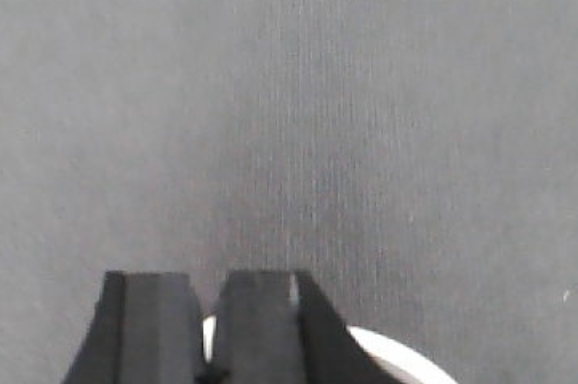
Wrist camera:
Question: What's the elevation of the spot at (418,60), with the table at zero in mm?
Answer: 0 mm

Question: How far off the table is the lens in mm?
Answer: 294 mm

